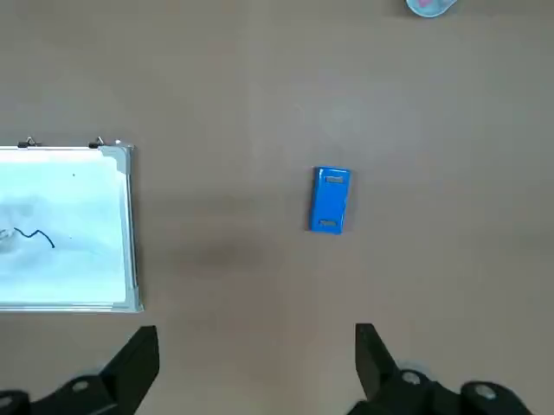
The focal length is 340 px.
Find the depth of pixel (142, 339). Round it. Don't use digits.

thirteen centimetres

What distance is the dark squiggle at (33, 234) from the camera at? Round it. Don't use digits.

fifty-nine centimetres

How far are the dark squiggle at (33, 234) and pixel (354, 148) from each other? Round it. Don't use digits.

fifty-eight centimetres

